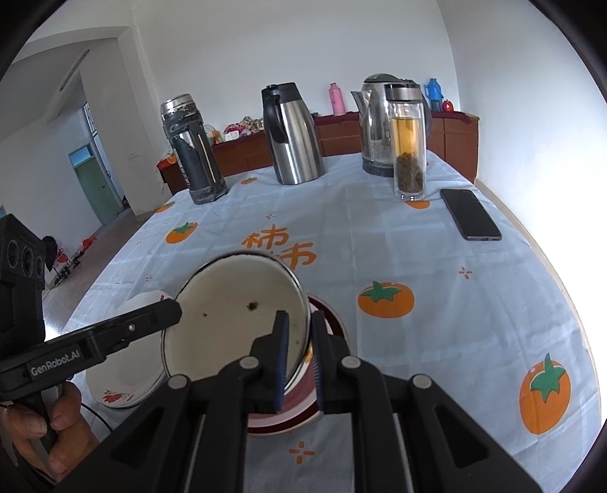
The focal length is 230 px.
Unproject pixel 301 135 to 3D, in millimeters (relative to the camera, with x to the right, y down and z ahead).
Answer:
(11, -290, 490)

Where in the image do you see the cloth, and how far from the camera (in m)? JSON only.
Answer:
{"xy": [436, 266], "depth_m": 0.258}

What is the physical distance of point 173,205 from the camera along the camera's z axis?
0.72 m

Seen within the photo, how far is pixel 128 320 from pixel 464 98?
114.08 inches

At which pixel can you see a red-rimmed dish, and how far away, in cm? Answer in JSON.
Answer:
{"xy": [300, 410], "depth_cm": 12.1}

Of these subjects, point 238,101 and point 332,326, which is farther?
point 238,101

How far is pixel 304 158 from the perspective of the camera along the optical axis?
1.724ft

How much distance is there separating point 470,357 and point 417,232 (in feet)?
0.68

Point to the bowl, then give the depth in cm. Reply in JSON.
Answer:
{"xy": [235, 315], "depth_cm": 15.3}

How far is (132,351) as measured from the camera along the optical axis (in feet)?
0.79

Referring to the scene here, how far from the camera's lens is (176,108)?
459 millimetres

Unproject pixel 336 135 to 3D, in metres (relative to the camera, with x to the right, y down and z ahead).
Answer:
(0.368, -1.155, 1.920)

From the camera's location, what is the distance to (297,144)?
1.642 ft

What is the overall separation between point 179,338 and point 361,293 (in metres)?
0.20

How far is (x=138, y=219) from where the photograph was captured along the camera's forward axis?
3.53 meters

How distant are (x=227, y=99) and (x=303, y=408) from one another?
2908 mm

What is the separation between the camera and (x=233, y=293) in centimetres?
15.8

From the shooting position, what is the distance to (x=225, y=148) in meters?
2.14

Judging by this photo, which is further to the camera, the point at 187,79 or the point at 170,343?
the point at 187,79

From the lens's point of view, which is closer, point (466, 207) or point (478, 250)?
point (478, 250)
